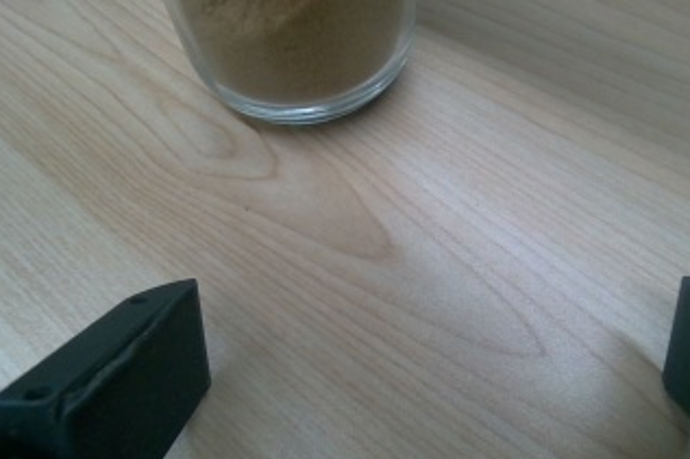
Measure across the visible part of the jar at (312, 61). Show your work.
Physical size ≈ 6.4 cm
Endpoints: (192, 61), (403, 61)
Size in pixels = 403 - 192 = 211 px
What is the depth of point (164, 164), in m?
0.147
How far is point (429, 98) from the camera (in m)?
0.162
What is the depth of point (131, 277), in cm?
12.9
